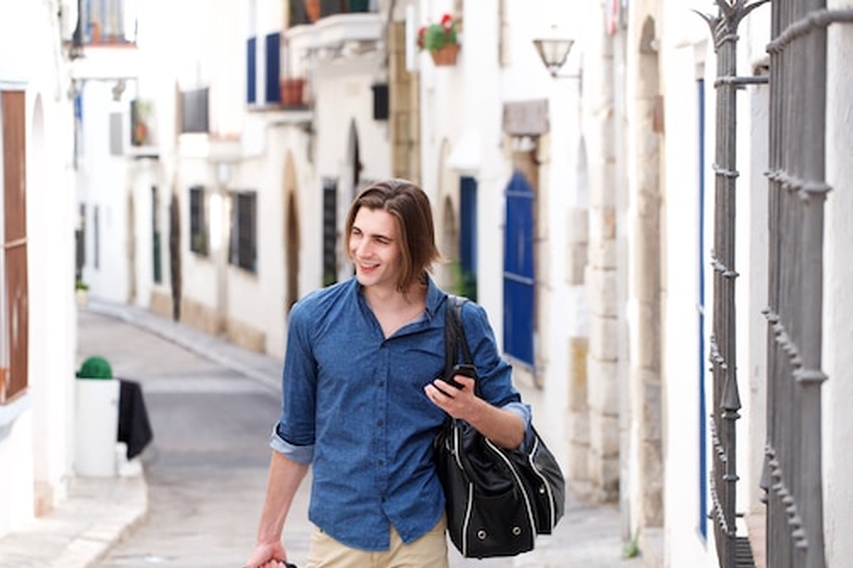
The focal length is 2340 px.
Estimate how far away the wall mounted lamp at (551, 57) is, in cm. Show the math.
Endpoints: (532, 43), (574, 43)
True span ≈ 27.6 cm
Apparent span = 574 - 532 = 42 px
Distance = focal length * true span / apparent span = 2340 * 27.6 / 42 = 1537.7 cm
